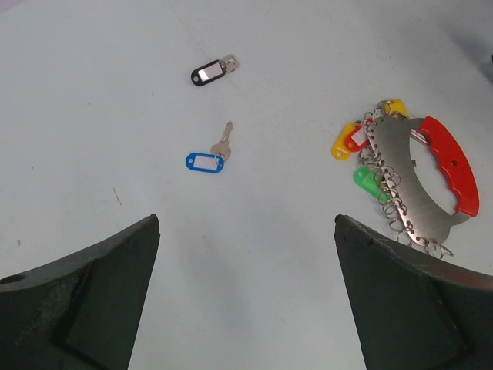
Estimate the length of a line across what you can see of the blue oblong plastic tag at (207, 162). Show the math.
Actual span ~ 4.7 cm
Opposite edges: (186, 160), (223, 165)
Apparent span = sqrt((223 - 186)**2 + (165 - 160)**2) = 37 px
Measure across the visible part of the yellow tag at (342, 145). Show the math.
Actual span ~ 4.5 cm
Opposite edges: (339, 160), (348, 124)
Apparent span = sqrt((348 - 339)**2 + (160 - 124)**2) = 37 px
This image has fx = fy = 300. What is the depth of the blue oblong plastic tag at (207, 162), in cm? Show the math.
Distance = focal length * actual span / apparent span = 300 * 4.7 / 37 = 38.1 cm
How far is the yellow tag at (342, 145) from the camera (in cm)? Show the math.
Distance = focal length * actual span / apparent span = 300 * 4.5 / 37 = 36.5 cm
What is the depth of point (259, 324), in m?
0.315
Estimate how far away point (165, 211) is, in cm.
35.9
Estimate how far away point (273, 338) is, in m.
0.310
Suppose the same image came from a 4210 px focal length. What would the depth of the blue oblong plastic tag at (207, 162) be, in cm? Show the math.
Distance = focal length * actual span / apparent span = 4210 * 4.7 / 37 = 534.8 cm
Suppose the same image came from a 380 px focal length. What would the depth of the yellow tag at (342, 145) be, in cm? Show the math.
Distance = focal length * actual span / apparent span = 380 * 4.5 / 37 = 46.2 cm
